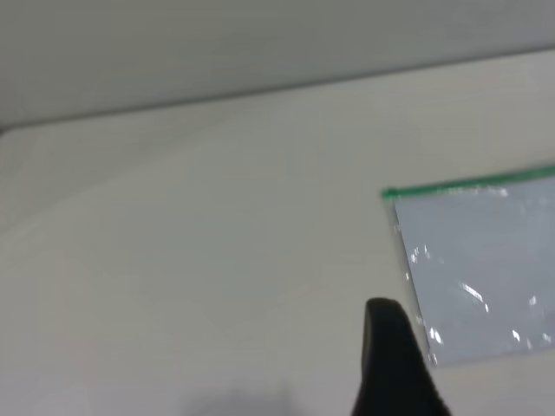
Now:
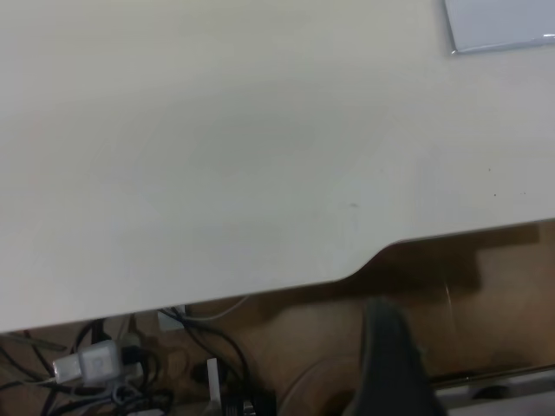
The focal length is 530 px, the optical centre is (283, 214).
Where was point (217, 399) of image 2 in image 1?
out of view
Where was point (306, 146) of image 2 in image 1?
out of view
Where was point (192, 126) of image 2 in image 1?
out of view
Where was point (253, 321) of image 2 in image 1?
out of view
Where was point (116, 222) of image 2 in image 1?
out of view
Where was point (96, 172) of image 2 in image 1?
out of view
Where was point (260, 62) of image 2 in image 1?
[283, 378]
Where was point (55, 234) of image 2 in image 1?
out of view
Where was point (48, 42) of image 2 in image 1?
[127, 368]
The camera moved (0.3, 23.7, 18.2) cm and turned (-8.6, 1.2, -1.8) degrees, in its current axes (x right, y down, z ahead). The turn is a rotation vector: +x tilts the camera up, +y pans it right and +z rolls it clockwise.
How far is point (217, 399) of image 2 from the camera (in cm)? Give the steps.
Same point in image 1: out of view, so can't triangulate
Estimated depth ≈ 114.5 cm
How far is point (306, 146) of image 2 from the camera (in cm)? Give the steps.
Same point in image 1: out of view, so can't triangulate
Estimated depth ≈ 46.6 cm
